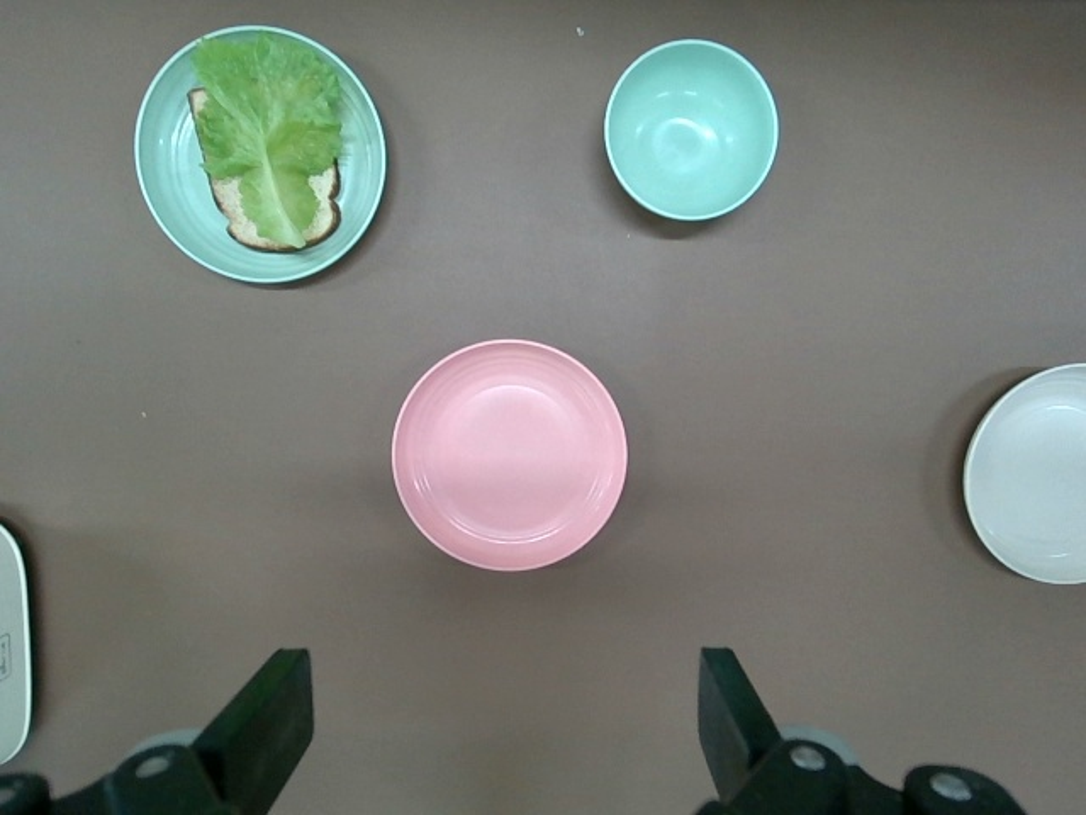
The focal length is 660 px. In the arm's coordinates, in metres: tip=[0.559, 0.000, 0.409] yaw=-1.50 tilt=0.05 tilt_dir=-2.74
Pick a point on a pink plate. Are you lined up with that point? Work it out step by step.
Pink plate: at (511, 437)
Where the gripper would land: (529, 421)
Offset right in the picture ≈ -0.016 m
Offset up in the picture ≈ -0.013 m
Picture right, in the arm's axes = (cos(yaw), sin(yaw)) = (cos(-1.50), sin(-1.50)) = (0.071, -0.997)
Picture up, in the arm's axes = (-sin(yaw), cos(yaw)) = (0.997, 0.071)
Move = offset right × picture right + offset up × picture up = -0.016 × (0.071, -0.997) + (-0.013) × (0.997, 0.071) = (-0.014, 0.015) m
New position = tip + move = (0.559, 0.000) + (-0.014, 0.015) = (0.545, 0.015) m
Distance to move = √((-0.014)² + 0.015²) = 0.021 m
Lined up (within 0.02 m)? 0.021 ≥ 0.02, so no
